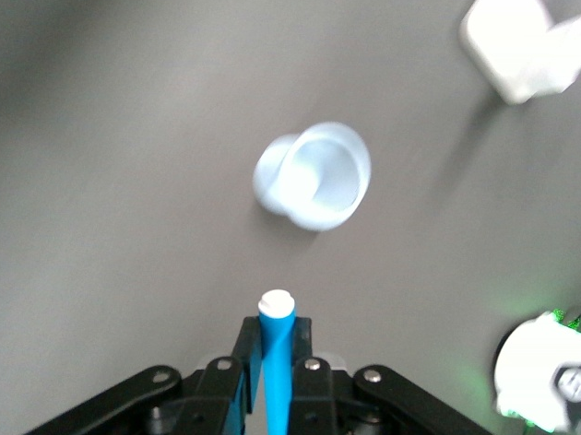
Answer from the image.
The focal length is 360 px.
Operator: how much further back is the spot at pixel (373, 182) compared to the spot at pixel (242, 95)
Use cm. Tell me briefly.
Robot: Estimated 7.9 cm.
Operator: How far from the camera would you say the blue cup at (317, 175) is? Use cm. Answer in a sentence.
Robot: It's roughly 42.0 cm from the lens.
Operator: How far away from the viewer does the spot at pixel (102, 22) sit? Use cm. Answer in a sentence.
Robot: I'd estimate 33.3 cm.
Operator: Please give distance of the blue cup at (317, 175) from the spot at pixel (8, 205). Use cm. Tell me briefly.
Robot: Around 30.6 cm.
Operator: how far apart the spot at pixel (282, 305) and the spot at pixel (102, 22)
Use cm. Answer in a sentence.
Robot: I'd say 33.4 cm.
